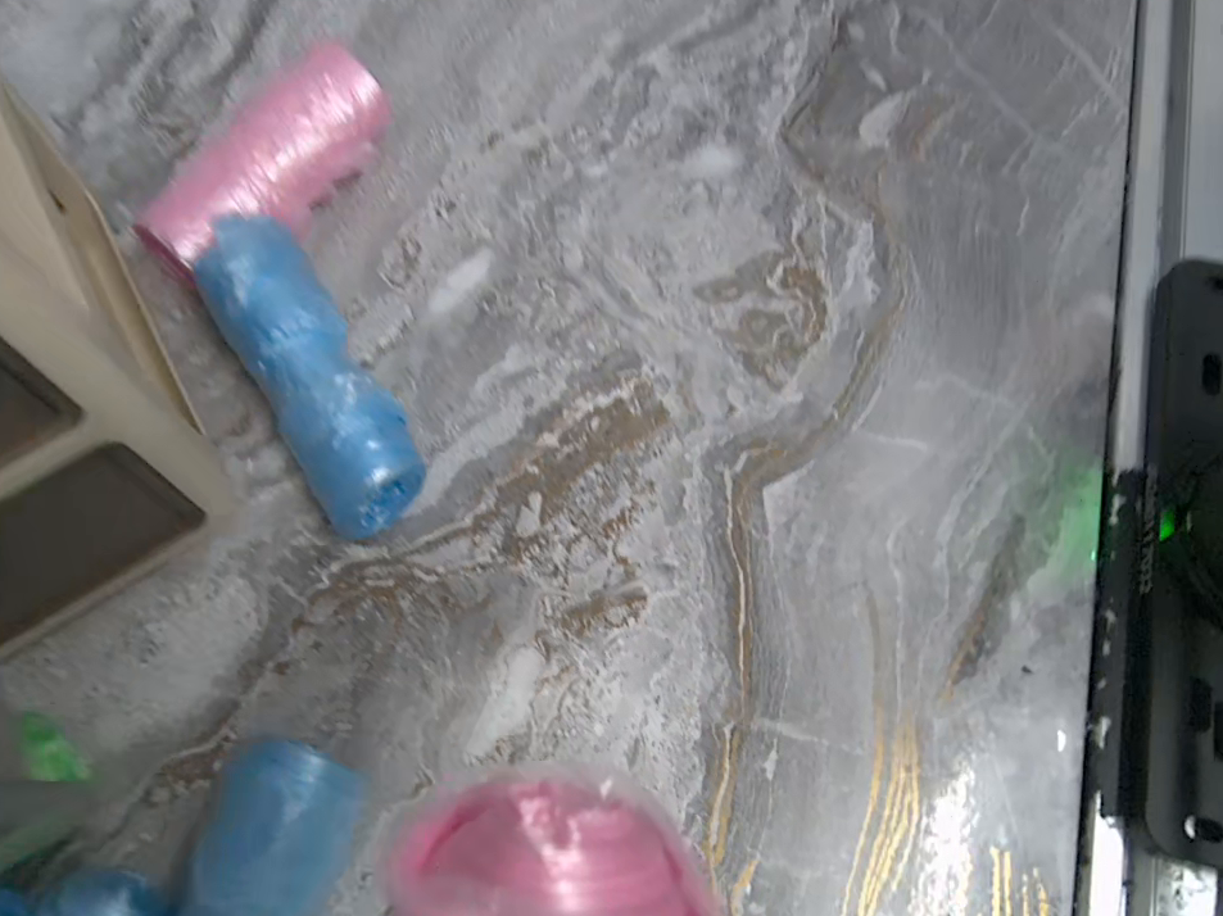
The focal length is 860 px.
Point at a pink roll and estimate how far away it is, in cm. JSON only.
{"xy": [300, 139], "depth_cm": 32.8}
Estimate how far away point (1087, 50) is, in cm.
35.1
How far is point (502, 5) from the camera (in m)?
0.375
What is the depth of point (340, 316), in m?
0.312
